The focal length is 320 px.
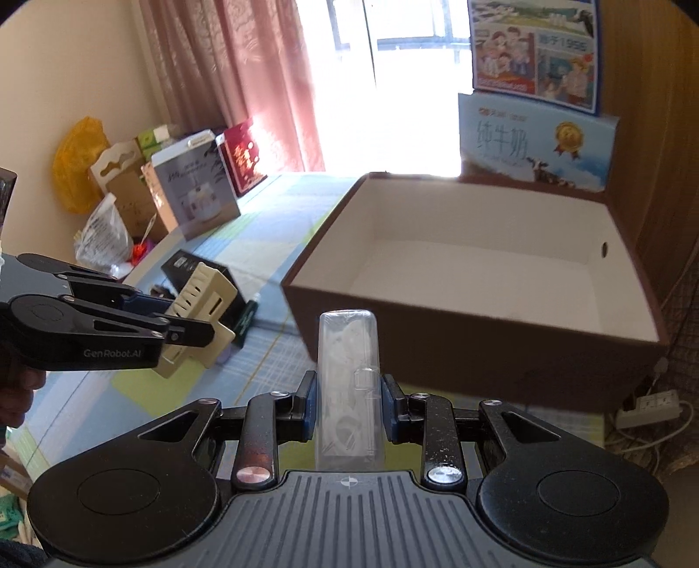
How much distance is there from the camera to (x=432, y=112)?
4.683 feet

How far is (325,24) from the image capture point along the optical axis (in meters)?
1.127

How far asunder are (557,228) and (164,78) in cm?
213.4

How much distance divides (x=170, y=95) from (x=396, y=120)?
1374 mm

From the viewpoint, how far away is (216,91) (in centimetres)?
136.0

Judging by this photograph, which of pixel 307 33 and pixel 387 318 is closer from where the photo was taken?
pixel 387 318

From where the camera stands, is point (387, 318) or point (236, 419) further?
point (387, 318)

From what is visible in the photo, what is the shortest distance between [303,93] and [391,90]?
1.473 ft

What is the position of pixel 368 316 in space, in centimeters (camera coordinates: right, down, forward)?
(0.9, 0.6, 14.7)

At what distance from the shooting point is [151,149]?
1247 millimetres

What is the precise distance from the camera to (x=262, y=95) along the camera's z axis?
138.9cm

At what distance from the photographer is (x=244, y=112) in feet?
4.768

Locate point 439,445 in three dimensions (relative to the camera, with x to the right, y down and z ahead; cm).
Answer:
(2.1, 3.3, 6.9)

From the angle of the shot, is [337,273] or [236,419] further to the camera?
[337,273]

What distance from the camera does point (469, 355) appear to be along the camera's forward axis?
0.254 m

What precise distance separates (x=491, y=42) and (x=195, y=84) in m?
1.757

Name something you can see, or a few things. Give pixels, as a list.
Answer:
- clear plastic case (347, 376)

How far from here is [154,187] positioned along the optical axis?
3.581 feet
